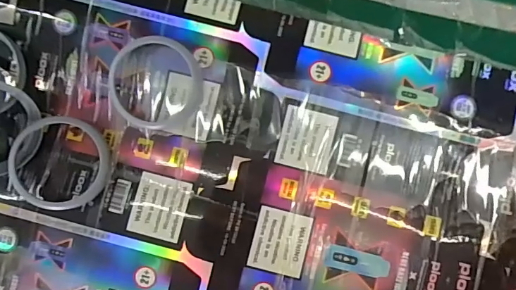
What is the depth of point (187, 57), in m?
0.261
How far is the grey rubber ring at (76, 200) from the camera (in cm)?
26.1
